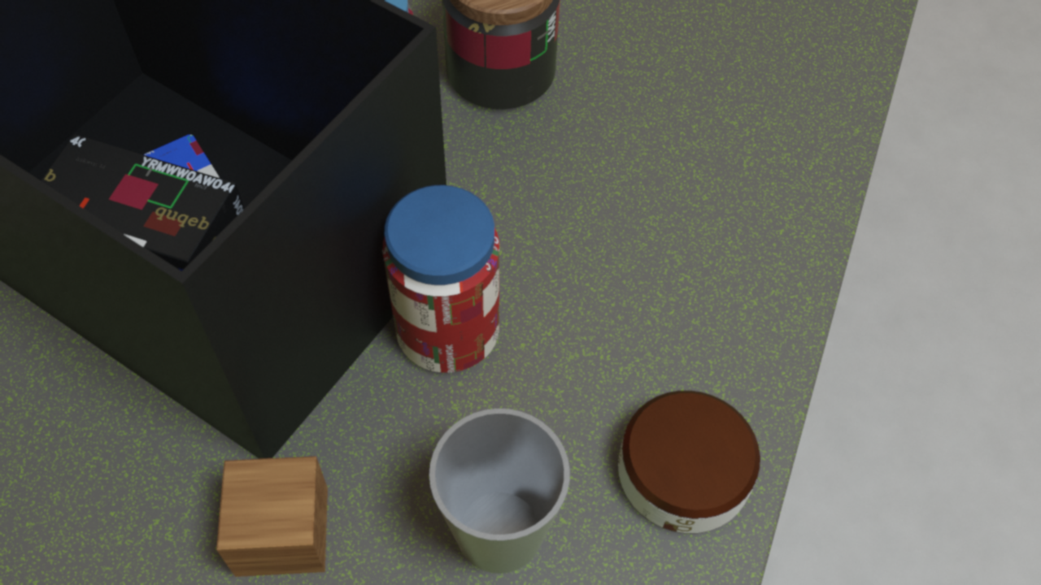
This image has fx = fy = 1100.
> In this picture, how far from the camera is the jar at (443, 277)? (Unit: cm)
about 64 centimetres
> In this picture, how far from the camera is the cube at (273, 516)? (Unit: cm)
about 63 centimetres
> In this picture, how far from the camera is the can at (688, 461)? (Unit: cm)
about 67 centimetres
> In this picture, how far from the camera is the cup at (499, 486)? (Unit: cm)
about 68 centimetres
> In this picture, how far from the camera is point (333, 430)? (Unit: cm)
about 72 centimetres
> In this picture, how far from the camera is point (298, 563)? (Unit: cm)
about 65 centimetres
